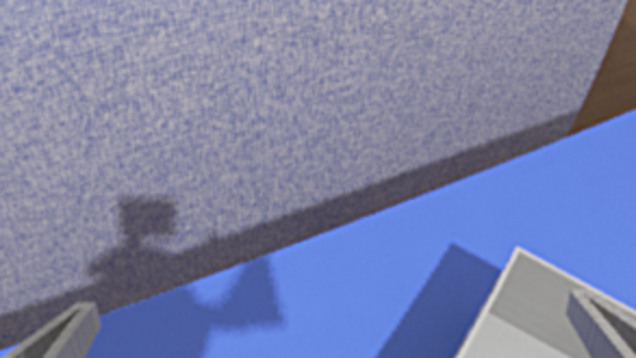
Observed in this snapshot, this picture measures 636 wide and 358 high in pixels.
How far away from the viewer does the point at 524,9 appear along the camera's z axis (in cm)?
86.6

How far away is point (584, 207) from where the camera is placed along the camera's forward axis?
0.48m

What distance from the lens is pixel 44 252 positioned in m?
0.72

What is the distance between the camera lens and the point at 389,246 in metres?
0.44

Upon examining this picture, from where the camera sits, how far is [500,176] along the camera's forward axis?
50.4 cm

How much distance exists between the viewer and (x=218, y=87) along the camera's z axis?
686 millimetres

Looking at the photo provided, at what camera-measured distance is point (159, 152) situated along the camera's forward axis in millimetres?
711
